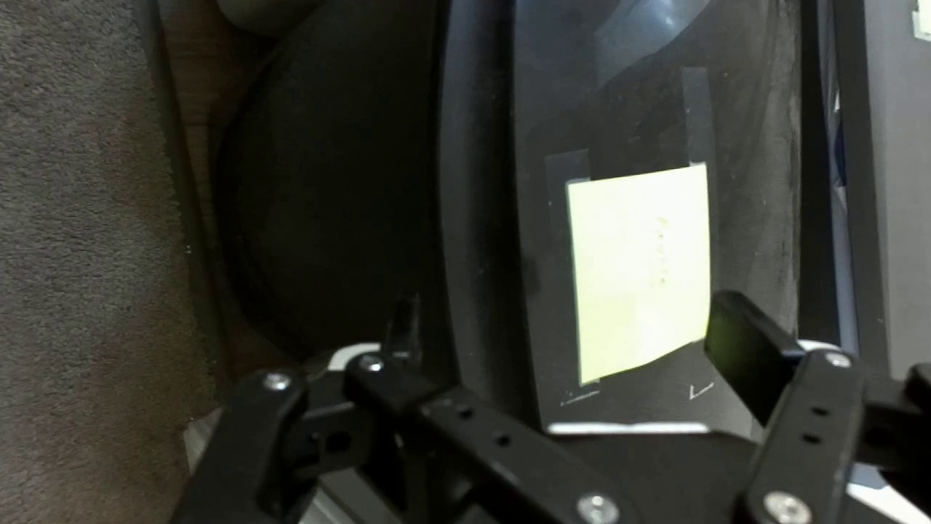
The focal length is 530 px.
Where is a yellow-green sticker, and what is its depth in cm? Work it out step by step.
Location: (638, 215)
Endpoints: (636, 175), (648, 361)
Size in pixels = sqrt((648 - 636)^2 + (361 - 175)^2) = 186 px
Physical size: about 7.4 cm
Distance = focal length * physical size / size in pixels = 530 * 7.4 / 186 = 21.1 cm
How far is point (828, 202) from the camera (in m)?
0.400
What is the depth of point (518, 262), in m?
0.182
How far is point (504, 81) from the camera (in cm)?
17.4
